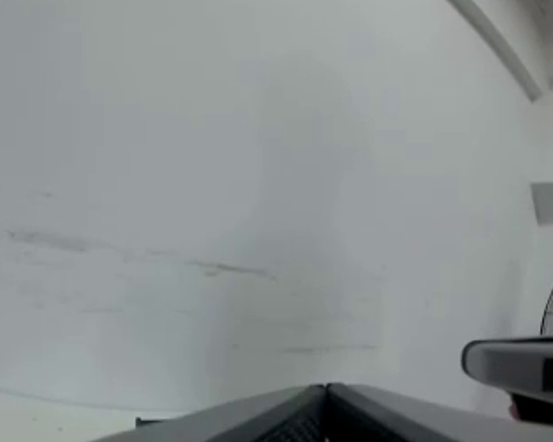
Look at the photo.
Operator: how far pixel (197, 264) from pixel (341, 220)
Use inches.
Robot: 11.9
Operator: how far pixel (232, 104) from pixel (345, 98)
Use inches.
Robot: 9.8
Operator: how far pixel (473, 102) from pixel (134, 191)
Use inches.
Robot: 40.2
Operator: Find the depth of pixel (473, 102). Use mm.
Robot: 755
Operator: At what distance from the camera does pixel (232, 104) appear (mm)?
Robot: 479
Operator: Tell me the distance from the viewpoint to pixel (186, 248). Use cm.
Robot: 44.8
